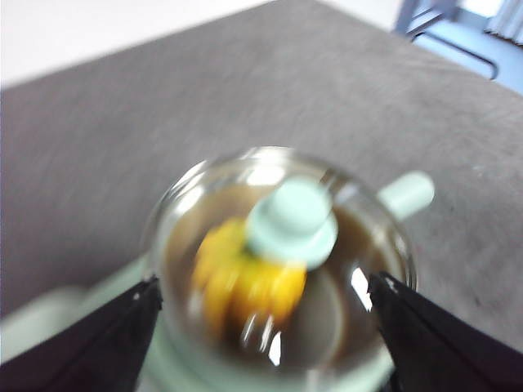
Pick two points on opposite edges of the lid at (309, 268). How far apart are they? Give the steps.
True size: about 14.6 cm
Edges: (155, 270), (412, 267)
Apparent size = sqrt((412 - 155)^2 + (270 - 267)^2) = 257 px
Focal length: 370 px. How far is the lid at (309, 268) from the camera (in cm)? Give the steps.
Depth = focal length * true size / apparent size = 370 * 14.6 / 257 = 21.0 cm
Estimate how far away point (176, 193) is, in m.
0.22
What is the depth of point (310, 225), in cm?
17.8
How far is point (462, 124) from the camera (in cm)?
57.8
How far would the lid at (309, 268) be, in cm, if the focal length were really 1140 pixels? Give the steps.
Depth = focal length * true size / apparent size = 1140 * 14.6 / 257 = 64.8 cm
